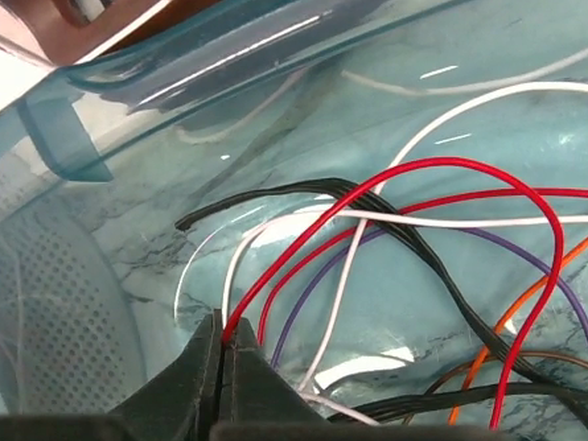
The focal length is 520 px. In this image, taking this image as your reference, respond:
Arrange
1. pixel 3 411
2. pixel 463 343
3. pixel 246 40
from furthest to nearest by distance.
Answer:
pixel 463 343 → pixel 3 411 → pixel 246 40

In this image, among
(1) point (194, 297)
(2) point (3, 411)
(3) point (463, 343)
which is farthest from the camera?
(1) point (194, 297)

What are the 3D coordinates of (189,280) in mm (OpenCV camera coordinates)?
(-36, 21, 178)

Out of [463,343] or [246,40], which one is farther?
[463,343]

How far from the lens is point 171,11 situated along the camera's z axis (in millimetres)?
90

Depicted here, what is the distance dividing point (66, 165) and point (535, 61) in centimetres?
11.7

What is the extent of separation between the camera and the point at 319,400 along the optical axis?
0.532ft

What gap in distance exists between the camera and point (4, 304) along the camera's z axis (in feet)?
0.451

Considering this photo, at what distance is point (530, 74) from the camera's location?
0.460ft

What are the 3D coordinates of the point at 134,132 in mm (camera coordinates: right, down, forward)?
(-29, -16, 94)

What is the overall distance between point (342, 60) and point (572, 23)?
5.7 cm

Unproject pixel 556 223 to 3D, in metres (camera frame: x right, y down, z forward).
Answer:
(0.067, 0.001, 0.137)

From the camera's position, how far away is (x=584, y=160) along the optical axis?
14.0 centimetres

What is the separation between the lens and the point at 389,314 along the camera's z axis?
6.38 inches

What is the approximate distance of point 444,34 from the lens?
144 mm

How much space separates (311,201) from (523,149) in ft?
0.191

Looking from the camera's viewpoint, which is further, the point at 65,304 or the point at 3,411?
the point at 65,304

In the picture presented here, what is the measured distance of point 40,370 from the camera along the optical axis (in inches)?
5.76

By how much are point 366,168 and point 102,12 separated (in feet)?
0.277

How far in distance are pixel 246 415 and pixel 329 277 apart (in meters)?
0.093

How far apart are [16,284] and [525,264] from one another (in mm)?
147

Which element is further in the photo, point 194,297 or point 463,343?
point 194,297

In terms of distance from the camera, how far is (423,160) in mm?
144
